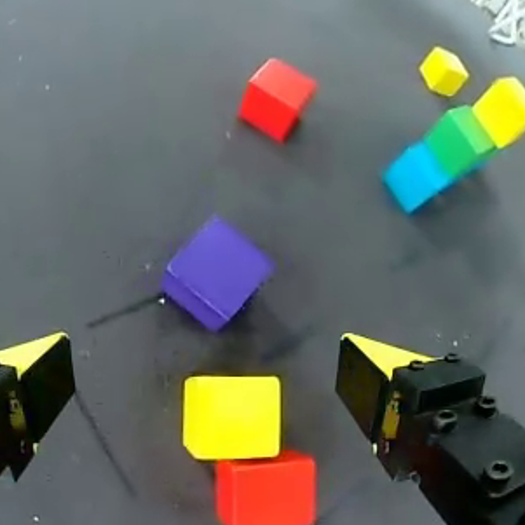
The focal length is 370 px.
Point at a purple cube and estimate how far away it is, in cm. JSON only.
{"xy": [217, 269], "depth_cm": 13.3}
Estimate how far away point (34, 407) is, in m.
0.074
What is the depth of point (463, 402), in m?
0.061
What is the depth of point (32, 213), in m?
0.157
